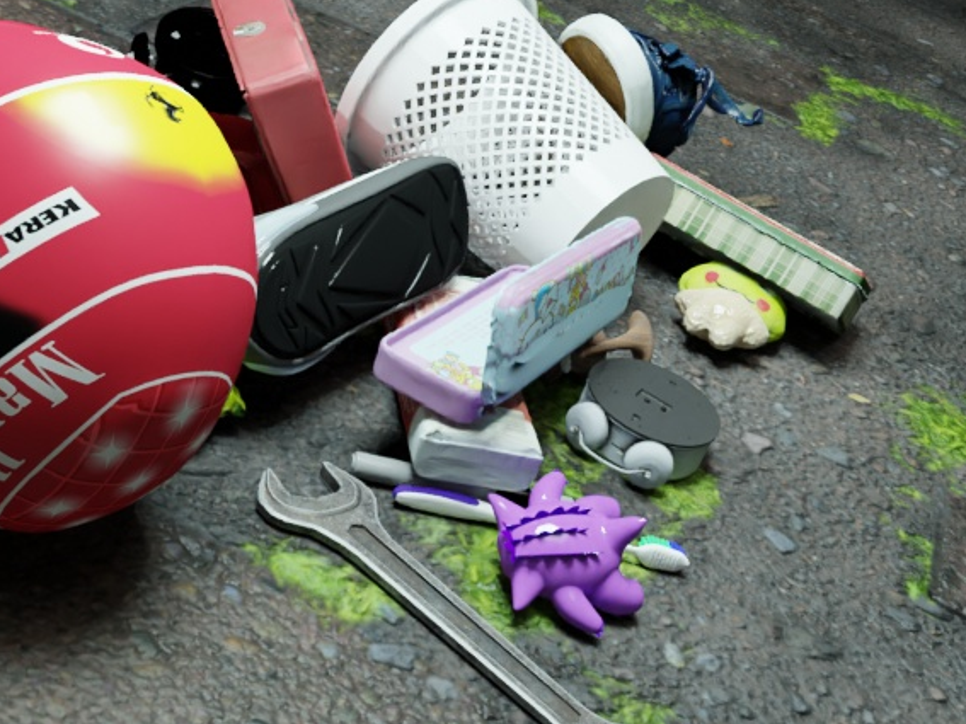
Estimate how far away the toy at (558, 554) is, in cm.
88.6
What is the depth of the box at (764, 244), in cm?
126.9
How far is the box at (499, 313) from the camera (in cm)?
97.0
